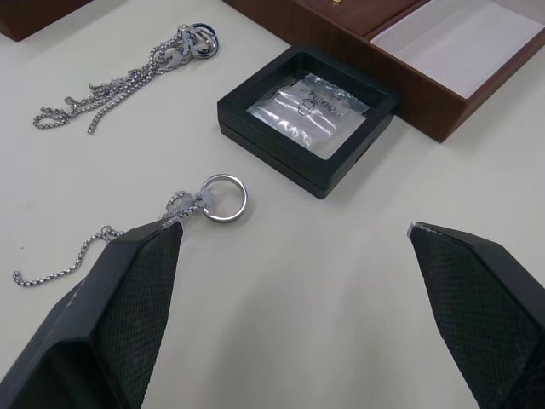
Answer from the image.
What distance separates point <352, 89> from the camera?
18.1cm

Work out how far point <45, 104> is from the camera's viewpoint.
18.3cm

Distance from camera to point <150, 158> minus distance to point <445, 237>: what is it?
8.3cm

How far into the scene is point <52, 13>, counting from the camera?
21.8cm

What is the depth value of point <97, 118>?
17.9cm

distance camera point <2, 166>
16.2cm

